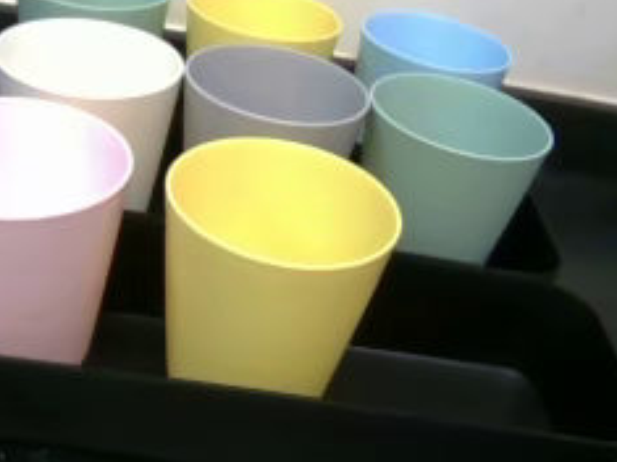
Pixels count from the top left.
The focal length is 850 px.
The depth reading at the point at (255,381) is two hundred eighty-two millimetres.
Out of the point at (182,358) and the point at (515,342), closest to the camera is the point at (182,358).
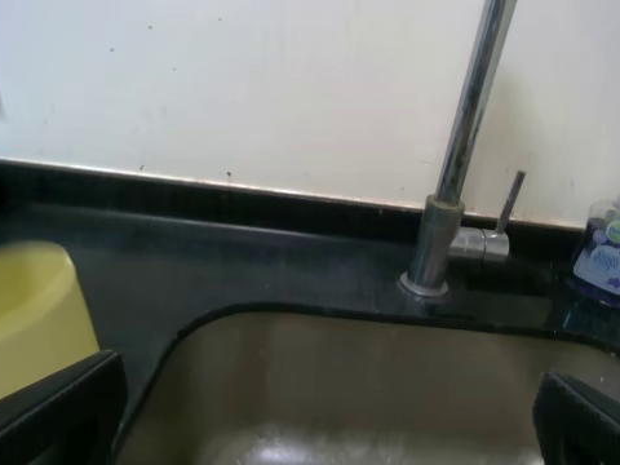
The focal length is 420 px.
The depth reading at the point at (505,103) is four hundred sixty-nine millimetres.
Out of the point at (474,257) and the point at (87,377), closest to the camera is the point at (87,377).
